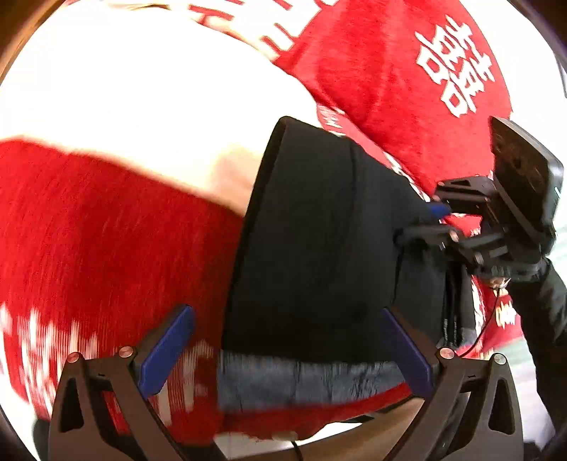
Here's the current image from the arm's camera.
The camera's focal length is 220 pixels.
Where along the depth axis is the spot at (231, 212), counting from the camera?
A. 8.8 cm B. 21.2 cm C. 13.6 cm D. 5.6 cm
C
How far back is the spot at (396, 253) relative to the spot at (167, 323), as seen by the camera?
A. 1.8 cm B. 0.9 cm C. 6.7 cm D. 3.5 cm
C
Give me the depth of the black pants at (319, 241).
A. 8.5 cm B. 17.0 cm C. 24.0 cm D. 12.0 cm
D
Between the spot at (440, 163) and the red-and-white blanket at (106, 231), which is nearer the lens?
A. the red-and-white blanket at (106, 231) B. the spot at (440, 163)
A
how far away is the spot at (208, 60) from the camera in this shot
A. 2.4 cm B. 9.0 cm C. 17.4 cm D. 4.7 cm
C
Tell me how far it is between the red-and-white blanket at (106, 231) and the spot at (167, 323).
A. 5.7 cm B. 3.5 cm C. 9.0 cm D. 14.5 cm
A
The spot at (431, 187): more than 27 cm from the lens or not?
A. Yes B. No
A
